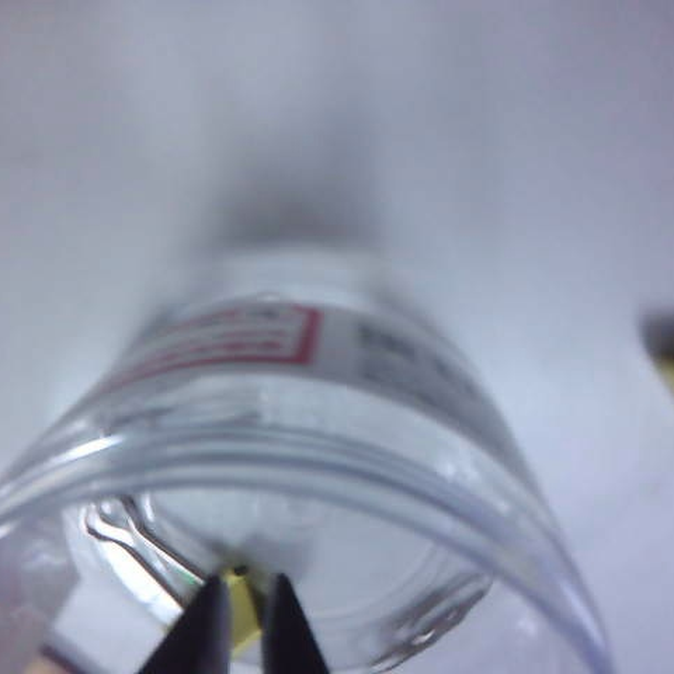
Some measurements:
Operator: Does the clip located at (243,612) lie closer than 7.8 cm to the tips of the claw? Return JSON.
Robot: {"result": true}
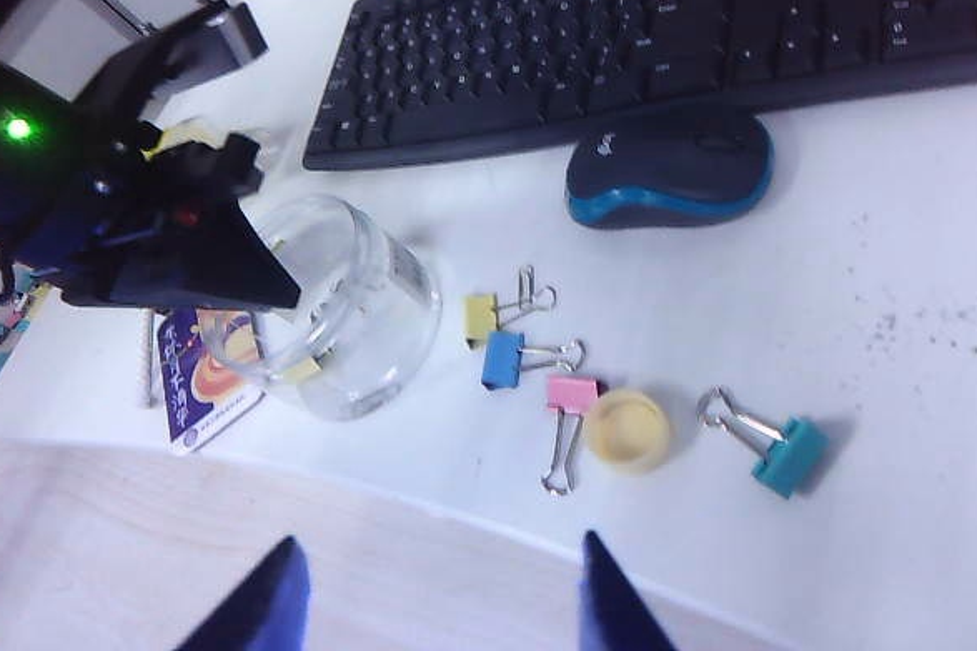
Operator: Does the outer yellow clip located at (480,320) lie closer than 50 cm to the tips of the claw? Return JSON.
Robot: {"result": true}
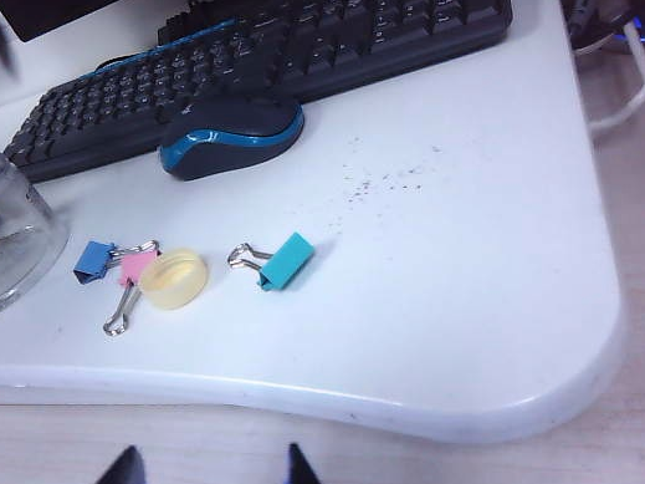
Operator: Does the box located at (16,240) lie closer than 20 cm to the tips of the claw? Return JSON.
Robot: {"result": false}
